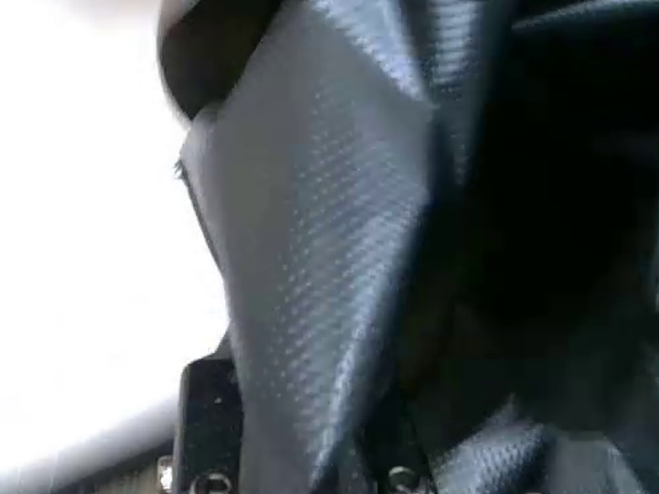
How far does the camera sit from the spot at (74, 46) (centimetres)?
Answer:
37.9
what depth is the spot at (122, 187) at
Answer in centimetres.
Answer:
43.1
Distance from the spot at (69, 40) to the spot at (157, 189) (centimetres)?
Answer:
10.0
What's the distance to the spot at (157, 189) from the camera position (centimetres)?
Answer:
44.5
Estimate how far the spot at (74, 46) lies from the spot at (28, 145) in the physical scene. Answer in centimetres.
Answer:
5.4
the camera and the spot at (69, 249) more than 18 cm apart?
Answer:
yes
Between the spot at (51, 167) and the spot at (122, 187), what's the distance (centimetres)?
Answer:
4.9
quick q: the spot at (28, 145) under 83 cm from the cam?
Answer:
yes
